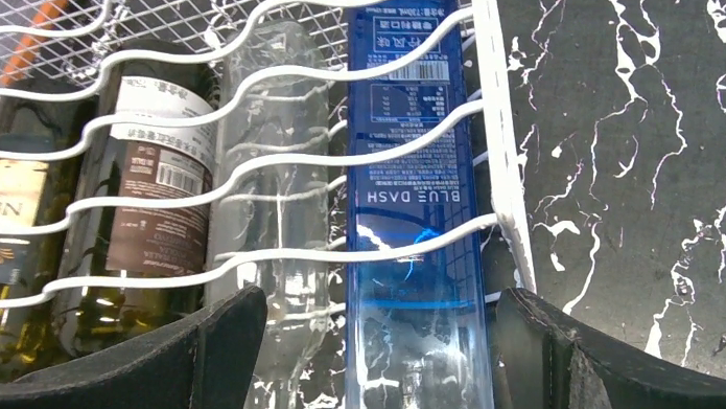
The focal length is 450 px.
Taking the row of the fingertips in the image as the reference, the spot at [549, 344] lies below it.
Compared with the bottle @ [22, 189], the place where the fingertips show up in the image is lower.
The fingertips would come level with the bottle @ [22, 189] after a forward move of 128 mm.
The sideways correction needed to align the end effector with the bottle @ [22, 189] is 232 mm left.
